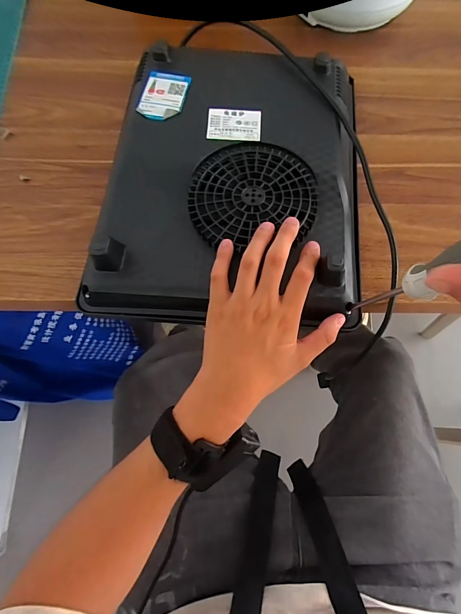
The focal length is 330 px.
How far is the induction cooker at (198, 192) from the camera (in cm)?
35.0
